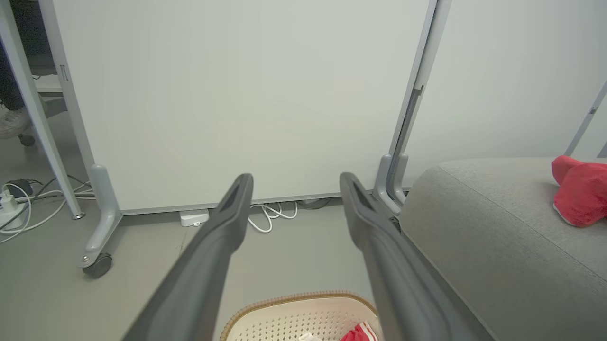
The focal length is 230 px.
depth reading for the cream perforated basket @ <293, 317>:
45.6 cm
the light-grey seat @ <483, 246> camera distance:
45.6 cm
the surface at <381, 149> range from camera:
88.7 cm
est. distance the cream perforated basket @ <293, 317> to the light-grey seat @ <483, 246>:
40.9 cm
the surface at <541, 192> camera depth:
46.3 cm
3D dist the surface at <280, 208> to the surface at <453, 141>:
76.6 cm
